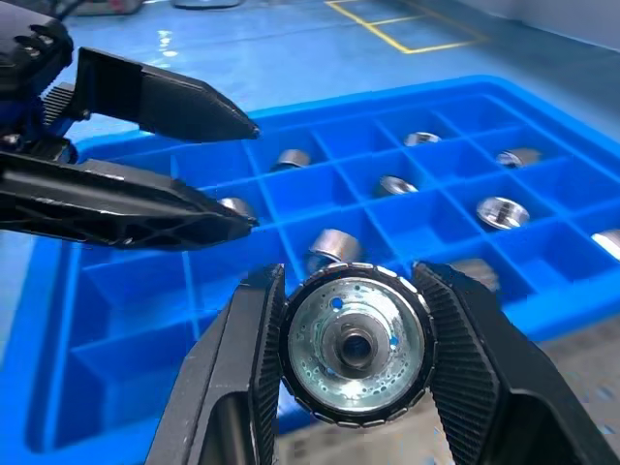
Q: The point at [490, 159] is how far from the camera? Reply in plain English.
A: It's roughly 239 mm from the lens.
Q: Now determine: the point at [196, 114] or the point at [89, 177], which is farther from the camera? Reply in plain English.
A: The point at [196, 114], it's more distant.
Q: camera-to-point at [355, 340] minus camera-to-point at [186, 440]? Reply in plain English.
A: by 28 mm
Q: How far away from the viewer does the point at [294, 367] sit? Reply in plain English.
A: The point at [294, 367] sits about 84 mm away.
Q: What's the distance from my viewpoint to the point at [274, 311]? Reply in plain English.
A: It's about 81 mm away.
